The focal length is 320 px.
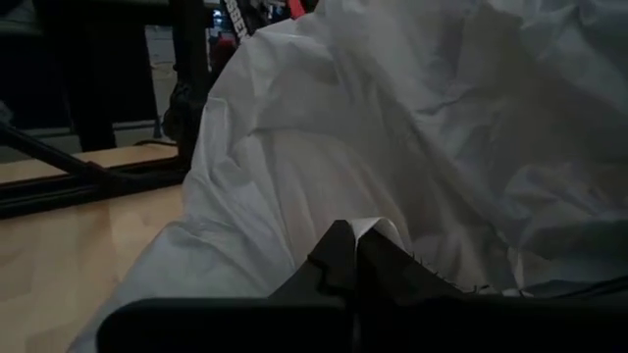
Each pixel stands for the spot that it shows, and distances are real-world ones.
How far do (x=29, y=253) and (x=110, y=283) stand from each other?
12.8 centimetres

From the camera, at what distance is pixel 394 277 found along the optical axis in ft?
0.22

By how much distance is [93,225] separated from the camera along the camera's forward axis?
471 mm

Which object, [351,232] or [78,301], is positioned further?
[78,301]

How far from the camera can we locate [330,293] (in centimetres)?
6.0

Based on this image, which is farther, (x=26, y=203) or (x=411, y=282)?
(x=26, y=203)

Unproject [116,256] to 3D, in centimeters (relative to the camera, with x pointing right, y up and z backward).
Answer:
(-27.3, -10.7, -43.0)

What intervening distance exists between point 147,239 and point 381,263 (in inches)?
18.67

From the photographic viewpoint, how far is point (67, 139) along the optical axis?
2.06 meters

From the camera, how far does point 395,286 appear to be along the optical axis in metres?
0.06

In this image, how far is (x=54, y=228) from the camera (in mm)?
456

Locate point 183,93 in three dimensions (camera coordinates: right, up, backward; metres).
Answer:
(-0.217, 0.138, -0.518)

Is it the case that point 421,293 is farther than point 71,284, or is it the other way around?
point 71,284

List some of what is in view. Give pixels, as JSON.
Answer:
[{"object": "grey bag", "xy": [412, 147]}]

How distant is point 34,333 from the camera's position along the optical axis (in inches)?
13.07

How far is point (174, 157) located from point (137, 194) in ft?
0.35

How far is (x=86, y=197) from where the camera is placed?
1.675ft

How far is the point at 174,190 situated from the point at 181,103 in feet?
0.51
